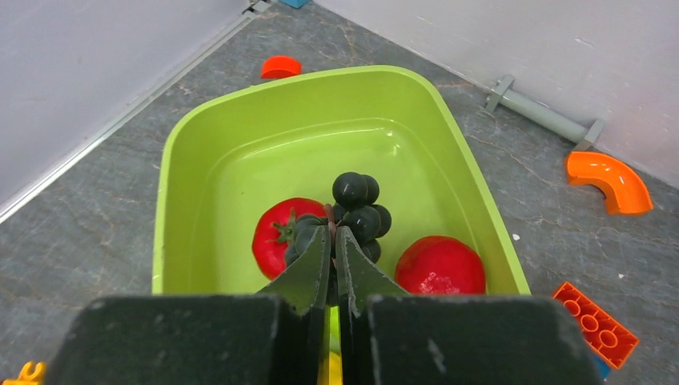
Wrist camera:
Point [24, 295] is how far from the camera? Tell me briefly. Maybe 36.1 centimeters.
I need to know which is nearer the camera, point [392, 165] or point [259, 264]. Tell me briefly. Should be point [259, 264].
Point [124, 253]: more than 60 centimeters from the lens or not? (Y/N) N.
